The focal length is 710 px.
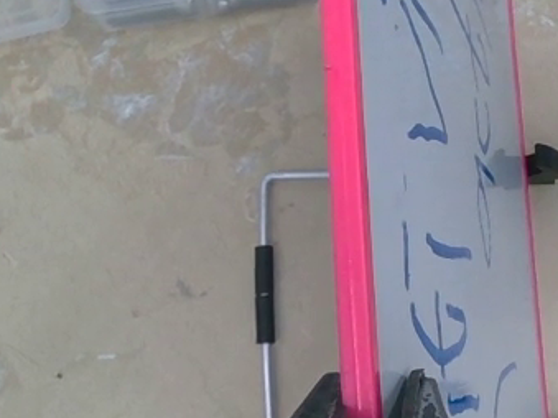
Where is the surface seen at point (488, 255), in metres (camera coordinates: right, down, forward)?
(0.076, 0.017, 0.247)

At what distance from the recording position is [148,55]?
0.428 m

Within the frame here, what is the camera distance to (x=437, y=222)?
0.180m

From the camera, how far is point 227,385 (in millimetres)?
386

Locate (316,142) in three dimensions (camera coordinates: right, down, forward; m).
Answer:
(0.023, -0.038, 0.412)

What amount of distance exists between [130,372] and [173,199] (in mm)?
96

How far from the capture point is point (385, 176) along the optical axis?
14.2 centimetres

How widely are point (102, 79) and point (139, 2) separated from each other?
1.85 inches

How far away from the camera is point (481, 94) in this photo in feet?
0.888

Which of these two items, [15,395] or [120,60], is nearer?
[15,395]

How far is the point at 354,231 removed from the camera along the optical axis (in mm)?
127

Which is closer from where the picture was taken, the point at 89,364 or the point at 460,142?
the point at 460,142

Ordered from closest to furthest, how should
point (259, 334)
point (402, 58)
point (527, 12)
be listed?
point (402, 58)
point (259, 334)
point (527, 12)

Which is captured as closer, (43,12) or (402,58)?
(402,58)

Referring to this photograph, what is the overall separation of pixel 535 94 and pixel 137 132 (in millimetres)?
231

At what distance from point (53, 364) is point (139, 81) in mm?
161

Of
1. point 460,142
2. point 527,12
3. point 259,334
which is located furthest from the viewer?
point 527,12

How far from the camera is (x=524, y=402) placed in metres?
0.290

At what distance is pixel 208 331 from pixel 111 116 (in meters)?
0.132

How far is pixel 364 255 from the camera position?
0.126m

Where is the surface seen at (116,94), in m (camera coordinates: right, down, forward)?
(-0.087, -0.062, 0.424)

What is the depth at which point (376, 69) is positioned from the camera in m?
0.145

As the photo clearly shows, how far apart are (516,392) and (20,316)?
264mm
